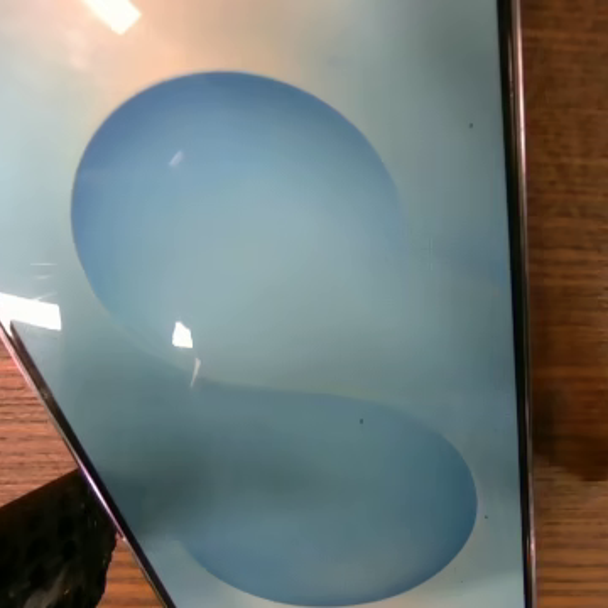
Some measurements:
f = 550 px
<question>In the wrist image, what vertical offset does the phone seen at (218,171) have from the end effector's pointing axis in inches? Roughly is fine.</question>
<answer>2 up</answer>
